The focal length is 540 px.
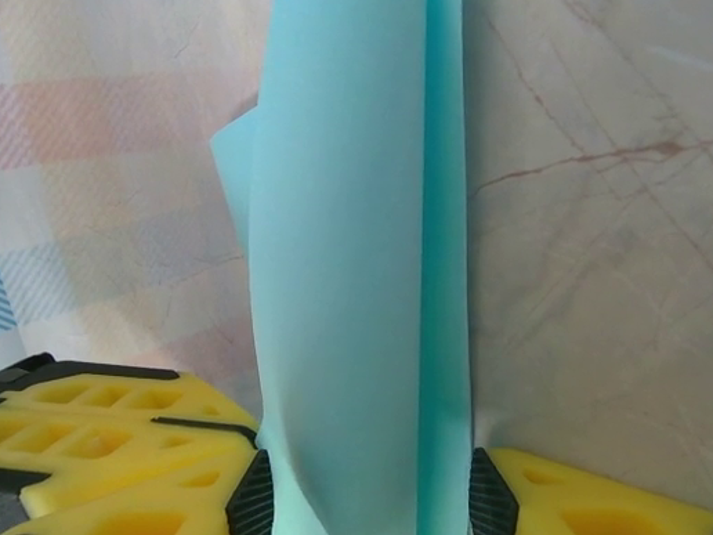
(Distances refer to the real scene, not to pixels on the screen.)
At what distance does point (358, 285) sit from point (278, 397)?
25 mm

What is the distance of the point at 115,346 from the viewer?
0.271 metres

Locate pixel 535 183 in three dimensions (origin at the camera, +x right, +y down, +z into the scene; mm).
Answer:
(24, -11, 72)

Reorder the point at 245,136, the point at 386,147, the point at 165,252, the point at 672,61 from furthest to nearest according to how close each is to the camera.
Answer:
the point at 165,252
the point at 245,136
the point at 386,147
the point at 672,61

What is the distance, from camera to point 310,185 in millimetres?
79

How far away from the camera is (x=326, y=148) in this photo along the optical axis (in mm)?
77

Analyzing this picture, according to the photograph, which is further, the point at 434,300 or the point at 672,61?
the point at 434,300

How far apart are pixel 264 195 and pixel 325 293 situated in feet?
0.058

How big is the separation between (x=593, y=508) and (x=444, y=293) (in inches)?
1.41

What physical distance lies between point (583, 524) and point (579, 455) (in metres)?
0.012

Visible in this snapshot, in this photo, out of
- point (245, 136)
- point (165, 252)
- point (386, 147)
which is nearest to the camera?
point (386, 147)

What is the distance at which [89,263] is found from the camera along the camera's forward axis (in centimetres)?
26.2

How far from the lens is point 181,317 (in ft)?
0.614

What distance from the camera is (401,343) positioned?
85mm

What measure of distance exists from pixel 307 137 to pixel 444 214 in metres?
0.023

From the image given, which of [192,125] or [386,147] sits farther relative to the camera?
[192,125]

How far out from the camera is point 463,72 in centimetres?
7.5

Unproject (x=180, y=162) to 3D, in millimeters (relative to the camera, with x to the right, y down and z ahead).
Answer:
(-49, -29, 153)

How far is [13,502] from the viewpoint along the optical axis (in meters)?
0.091

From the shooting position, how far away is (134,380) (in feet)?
0.438

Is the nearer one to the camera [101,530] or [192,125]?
[101,530]

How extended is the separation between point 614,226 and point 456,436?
0.153 ft

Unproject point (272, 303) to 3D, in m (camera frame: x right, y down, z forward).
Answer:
(-0.013, 0.006, 0.085)
